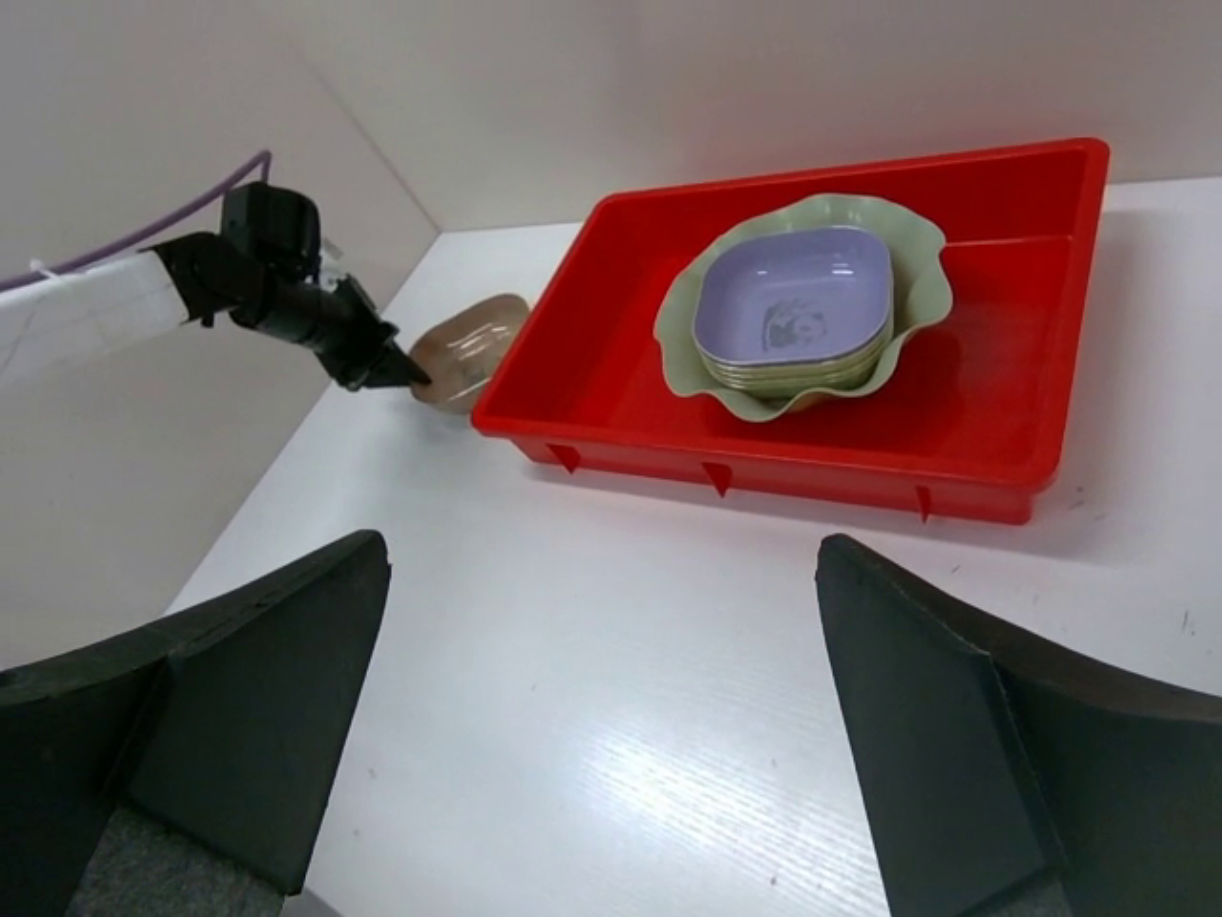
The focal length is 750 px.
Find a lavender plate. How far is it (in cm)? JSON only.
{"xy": [791, 297], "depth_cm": 60.3}
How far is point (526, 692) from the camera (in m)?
0.539
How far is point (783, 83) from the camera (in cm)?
62.5
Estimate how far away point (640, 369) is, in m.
0.686
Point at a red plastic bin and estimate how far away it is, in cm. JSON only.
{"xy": [961, 438], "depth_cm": 50.6}
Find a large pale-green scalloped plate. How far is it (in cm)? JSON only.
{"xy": [913, 239], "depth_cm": 54.9}
